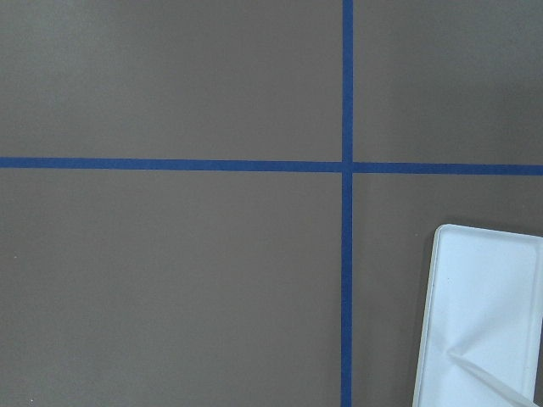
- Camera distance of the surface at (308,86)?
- Its depth is about 0.372 m.
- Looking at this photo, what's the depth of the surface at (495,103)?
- Roughly 0.374 m.
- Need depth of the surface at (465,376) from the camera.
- Maybe 0.357 m.
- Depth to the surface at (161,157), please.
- It's roughly 0.368 m from the lens.
